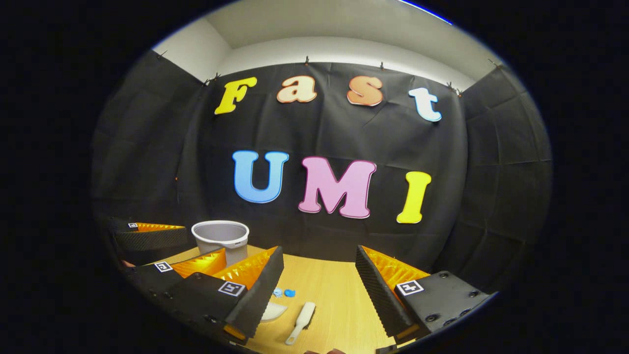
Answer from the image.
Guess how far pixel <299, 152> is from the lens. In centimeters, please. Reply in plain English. From where the picture was taken, pixel <299, 152> is about 84.6 centimetres away.
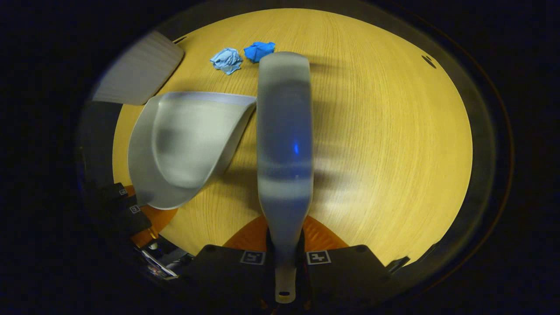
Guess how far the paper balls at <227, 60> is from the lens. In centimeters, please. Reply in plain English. From where the picture was taken, the paper balls at <227, 60> is about 13.2 centimetres away.
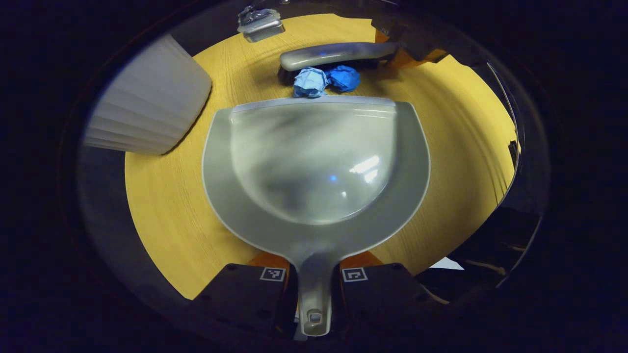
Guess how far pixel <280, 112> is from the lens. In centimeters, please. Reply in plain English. From where the picture was taken, pixel <280, 112> is about 13.1 centimetres away.
